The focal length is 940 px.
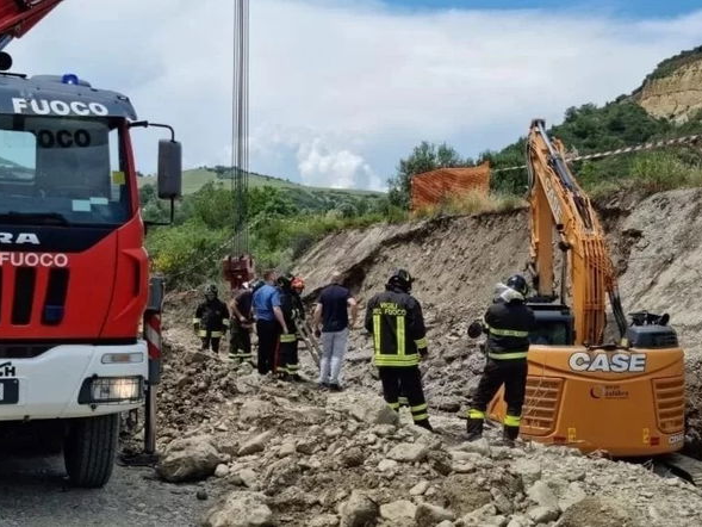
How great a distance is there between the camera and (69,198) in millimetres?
5918

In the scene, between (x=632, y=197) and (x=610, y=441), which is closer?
(x=610, y=441)

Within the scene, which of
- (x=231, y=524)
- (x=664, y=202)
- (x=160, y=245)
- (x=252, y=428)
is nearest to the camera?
(x=231, y=524)

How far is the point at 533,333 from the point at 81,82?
6097 mm

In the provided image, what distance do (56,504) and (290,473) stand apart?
159cm

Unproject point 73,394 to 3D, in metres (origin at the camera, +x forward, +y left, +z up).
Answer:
(5.69, 1.70, -0.80)

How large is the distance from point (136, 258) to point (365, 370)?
34.7 ft

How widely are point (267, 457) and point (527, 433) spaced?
11.6ft

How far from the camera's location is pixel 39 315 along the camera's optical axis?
5675mm

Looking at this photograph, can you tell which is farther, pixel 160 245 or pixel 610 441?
pixel 160 245

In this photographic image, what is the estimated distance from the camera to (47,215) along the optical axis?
5.78m

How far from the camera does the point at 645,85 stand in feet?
155

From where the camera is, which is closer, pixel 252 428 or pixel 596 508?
pixel 596 508

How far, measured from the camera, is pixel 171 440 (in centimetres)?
841

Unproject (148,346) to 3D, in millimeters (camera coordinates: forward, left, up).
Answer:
(6711, 1460, -597)

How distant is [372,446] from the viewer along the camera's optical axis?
269 inches

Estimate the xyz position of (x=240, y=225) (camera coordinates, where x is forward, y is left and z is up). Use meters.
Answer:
(22.09, 2.62, 0.89)

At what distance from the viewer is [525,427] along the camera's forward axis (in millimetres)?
9745

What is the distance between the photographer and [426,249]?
68.9 ft

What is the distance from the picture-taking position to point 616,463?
8.59 metres

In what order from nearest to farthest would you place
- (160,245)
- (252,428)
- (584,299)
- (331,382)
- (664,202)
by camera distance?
(252,428)
(584,299)
(331,382)
(664,202)
(160,245)

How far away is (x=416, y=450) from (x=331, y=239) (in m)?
19.8

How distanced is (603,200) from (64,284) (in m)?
13.0
